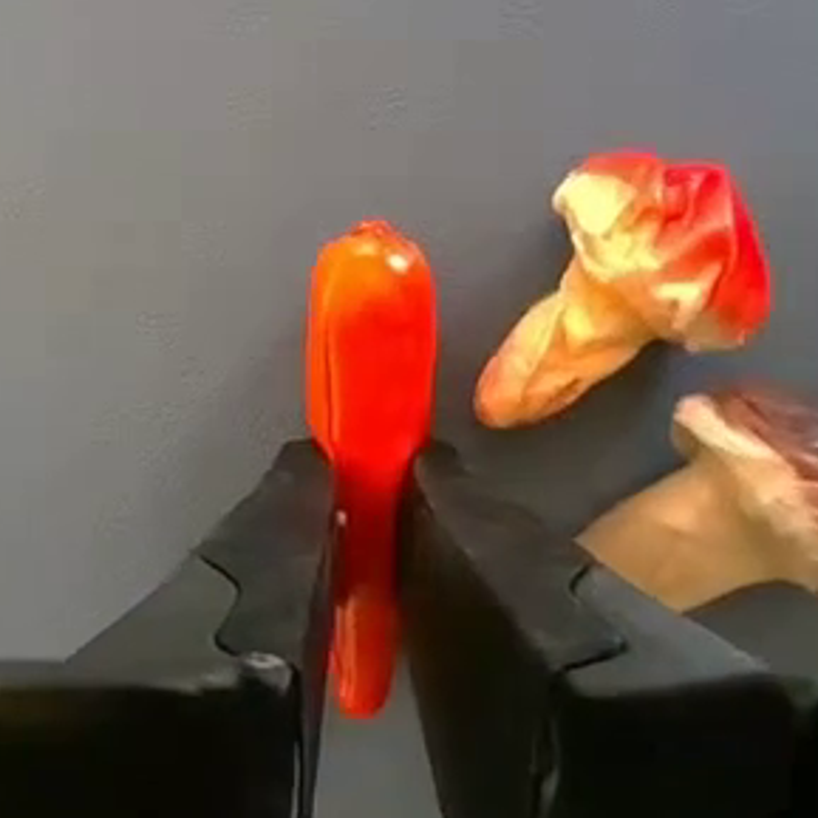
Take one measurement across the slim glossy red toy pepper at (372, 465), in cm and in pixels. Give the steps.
Physical span ≈ 5.8 cm
Opposite edges: (372, 222), (372, 714)
Span in pixels = 714 - 222 = 492 px
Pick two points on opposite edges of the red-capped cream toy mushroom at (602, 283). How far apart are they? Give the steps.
Physical span ≈ 2.1 cm
Opposite edges: (563, 180), (632, 360)
Span in pixels = sqrt((632 - 563)^2 + (360 - 180)^2) = 193 px
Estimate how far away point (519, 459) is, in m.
0.11
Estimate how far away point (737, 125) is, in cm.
11.2
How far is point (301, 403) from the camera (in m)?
0.11
